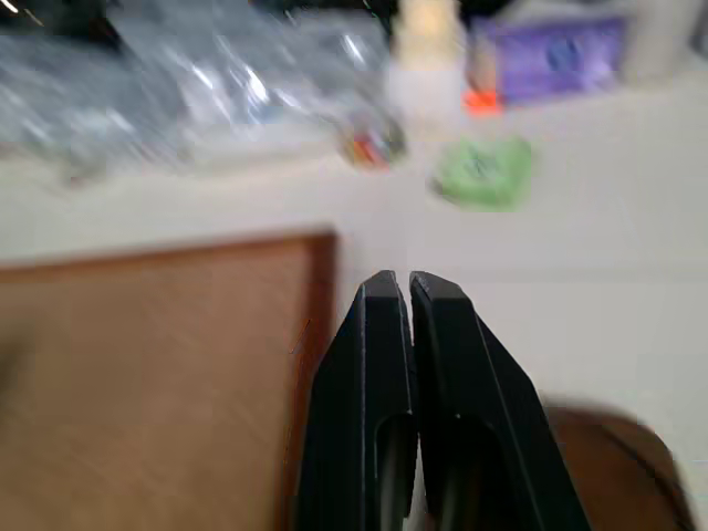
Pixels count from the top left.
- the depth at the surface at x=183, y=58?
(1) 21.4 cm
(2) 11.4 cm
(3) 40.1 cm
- (3) 40.1 cm
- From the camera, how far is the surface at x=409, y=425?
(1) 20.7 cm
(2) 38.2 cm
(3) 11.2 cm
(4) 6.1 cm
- (4) 6.1 cm
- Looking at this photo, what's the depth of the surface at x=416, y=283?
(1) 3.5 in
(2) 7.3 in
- (1) 3.5 in
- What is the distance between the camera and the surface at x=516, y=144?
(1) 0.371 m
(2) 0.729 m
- (1) 0.371 m
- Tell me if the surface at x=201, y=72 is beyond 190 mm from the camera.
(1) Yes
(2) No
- (1) Yes
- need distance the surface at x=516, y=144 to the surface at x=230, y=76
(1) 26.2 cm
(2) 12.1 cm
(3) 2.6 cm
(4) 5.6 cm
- (1) 26.2 cm
